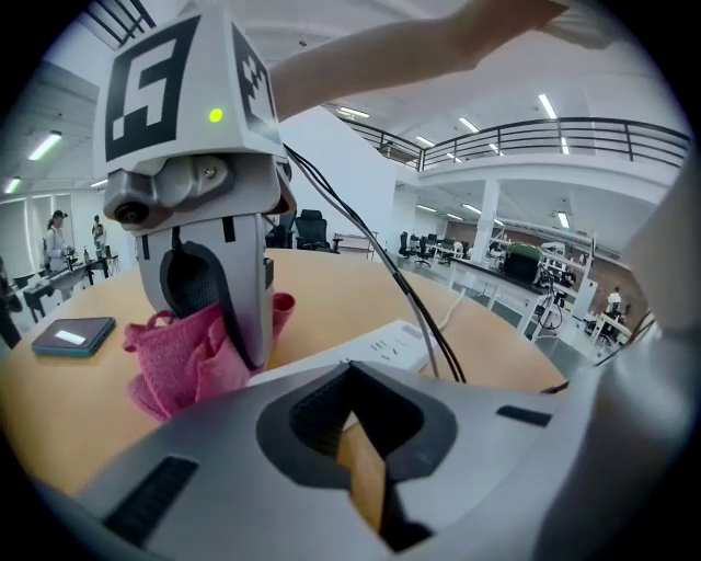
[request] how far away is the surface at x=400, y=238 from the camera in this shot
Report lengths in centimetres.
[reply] 544.1
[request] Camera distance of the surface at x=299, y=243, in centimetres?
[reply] 210.8
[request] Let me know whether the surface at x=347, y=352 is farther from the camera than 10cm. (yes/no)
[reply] Yes
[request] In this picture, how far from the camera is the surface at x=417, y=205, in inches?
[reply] 205.6
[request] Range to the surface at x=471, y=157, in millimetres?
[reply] 3323
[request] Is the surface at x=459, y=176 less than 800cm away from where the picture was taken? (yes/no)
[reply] Yes
